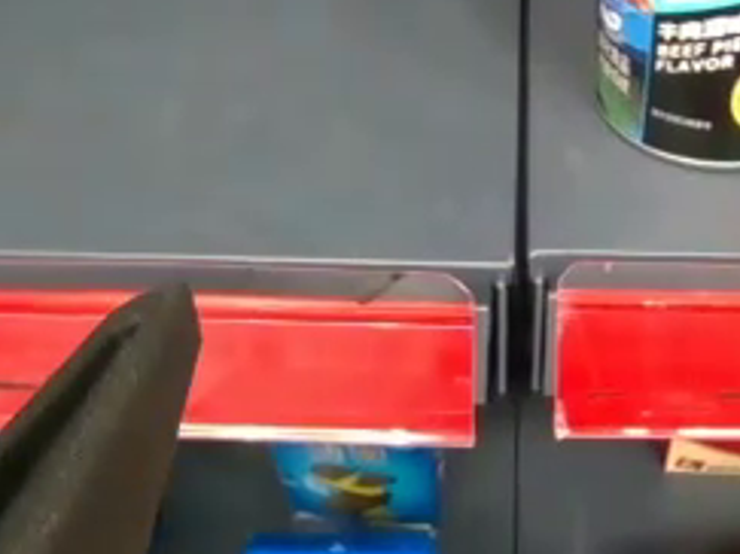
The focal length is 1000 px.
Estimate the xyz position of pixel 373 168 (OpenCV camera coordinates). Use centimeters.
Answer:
(0.2, -2.9, 27.5)

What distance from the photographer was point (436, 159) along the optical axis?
10.81 inches

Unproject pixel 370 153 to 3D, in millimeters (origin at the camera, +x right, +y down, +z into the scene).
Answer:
(1, -34, 279)

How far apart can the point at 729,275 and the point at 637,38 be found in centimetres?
6.3

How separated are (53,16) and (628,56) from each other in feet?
0.59

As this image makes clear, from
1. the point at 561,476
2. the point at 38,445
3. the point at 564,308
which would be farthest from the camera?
the point at 561,476

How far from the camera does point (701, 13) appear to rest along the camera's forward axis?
228 millimetres

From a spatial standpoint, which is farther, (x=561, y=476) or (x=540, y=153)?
(x=561, y=476)

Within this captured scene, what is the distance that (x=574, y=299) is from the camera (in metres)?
0.24

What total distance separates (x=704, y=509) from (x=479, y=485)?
14.2 cm

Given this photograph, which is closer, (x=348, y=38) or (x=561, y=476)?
(x=348, y=38)

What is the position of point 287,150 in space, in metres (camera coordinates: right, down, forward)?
(-0.021, -0.034, 0.283)

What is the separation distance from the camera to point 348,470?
1.855 ft

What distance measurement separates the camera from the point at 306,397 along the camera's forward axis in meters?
0.26

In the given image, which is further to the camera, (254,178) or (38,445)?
(254,178)

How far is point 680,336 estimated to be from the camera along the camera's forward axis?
0.24 m

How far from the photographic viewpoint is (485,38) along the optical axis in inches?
11.97

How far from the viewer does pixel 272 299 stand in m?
0.26

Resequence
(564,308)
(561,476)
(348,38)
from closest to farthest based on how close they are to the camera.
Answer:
(564,308) → (348,38) → (561,476)

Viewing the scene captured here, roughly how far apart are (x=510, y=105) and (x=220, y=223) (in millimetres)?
87

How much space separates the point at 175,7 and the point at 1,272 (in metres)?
0.11

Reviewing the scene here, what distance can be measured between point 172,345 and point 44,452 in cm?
2.3

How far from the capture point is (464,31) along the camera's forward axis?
30.6 cm
